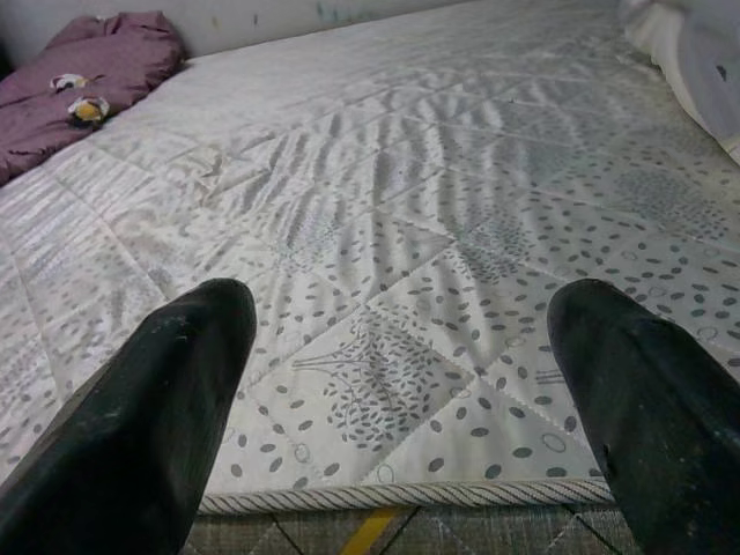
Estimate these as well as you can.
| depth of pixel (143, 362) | 7 centimeters |
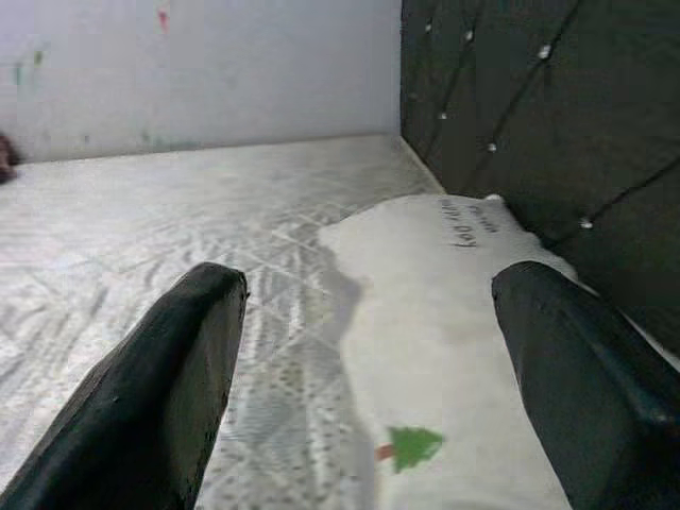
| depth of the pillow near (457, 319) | 43 centimeters |
